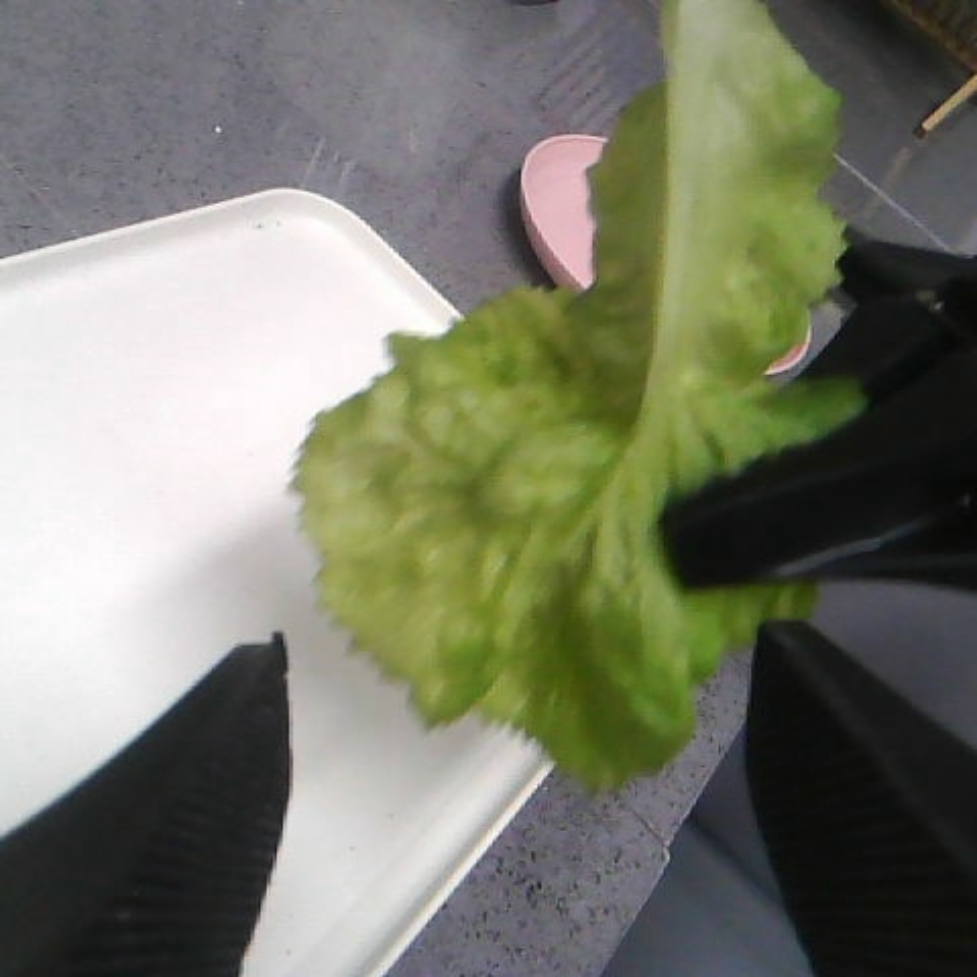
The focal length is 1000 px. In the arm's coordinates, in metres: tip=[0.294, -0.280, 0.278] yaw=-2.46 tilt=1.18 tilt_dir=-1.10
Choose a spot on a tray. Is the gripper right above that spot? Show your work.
Tray: pixel (104, 397)
Where the gripper would land: below the image
Offset right in the image ≈ -0.058 m
Offset up in the image ≈ 0.206 m
Image right, in the arm's axes = (cos(yaw), sin(yaw)) = (cos(-2.46), sin(-2.46)) = (-0.777, -0.630)
Image up, in the arm's axes = (-sin(yaw), cos(yaw)) = (0.630, -0.777)
Move = offset right × image right + offset up × image up = -0.058 × (-0.777, -0.630) + 0.206 × (0.630, -0.777) = (0.175, -0.124) m
New position = tip + move = (0.294, -0.280) + (0.175, -0.124) = (0.469, -0.404) m
Distance to move = √(0.175² + (-0.124)²) = 0.214 m
Lined up (within 0.02 m)? 0.214 ≥ 0.02, so no
